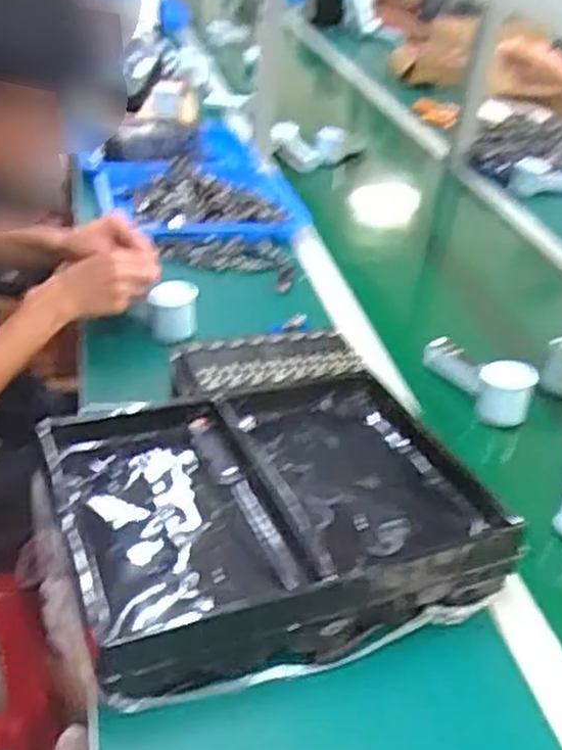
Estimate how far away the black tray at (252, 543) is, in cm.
73.9
